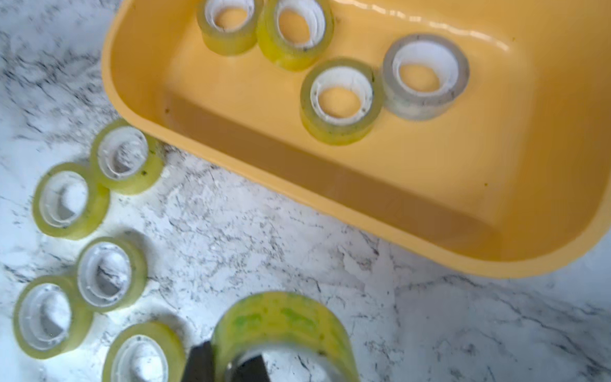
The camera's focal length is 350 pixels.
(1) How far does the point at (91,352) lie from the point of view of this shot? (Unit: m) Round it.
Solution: 0.20 m
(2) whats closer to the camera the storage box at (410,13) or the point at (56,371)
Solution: the point at (56,371)
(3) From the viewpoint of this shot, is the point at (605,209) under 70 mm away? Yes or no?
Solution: no
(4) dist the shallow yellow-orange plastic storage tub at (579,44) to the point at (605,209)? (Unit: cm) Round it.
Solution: 9 cm
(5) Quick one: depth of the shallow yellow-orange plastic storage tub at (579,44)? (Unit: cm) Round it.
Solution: 21 cm
